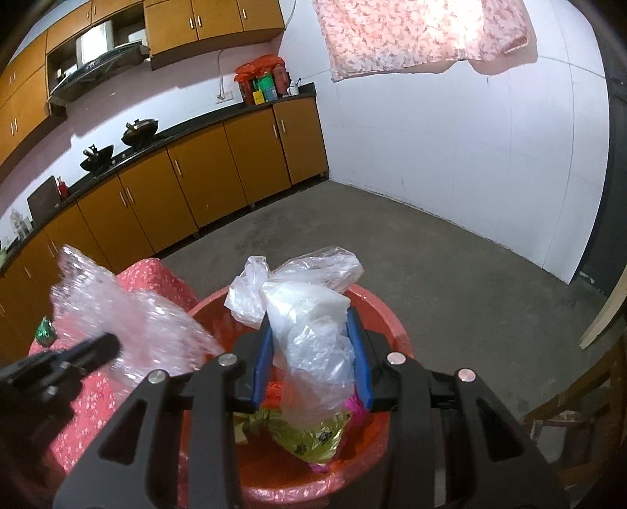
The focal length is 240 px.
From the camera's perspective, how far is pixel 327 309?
0.112 m

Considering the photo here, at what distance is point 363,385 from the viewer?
0.239ft

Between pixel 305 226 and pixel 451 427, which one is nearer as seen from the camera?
pixel 451 427

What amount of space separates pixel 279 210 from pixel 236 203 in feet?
1.069

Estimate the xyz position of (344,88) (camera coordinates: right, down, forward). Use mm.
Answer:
(210, -1107, 1308)

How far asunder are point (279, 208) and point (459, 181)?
1.228 m

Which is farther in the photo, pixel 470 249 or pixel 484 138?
pixel 470 249

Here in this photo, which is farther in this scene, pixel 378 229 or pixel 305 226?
pixel 305 226

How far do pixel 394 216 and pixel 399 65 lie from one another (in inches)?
34.17

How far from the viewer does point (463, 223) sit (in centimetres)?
110.5

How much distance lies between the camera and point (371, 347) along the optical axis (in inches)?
3.43

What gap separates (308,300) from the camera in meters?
0.114

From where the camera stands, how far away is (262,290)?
0.130 m

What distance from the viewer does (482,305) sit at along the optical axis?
725 mm

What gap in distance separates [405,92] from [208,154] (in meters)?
1.267

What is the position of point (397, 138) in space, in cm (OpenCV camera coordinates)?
(48.8, -67.4, 120.6)

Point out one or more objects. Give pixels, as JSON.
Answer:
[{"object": "bubble wrap", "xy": [129, 321]}, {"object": "green wrapper", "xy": [45, 333]}, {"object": "crumpled clear plastic bag", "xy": [310, 313]}]

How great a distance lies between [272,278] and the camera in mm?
140
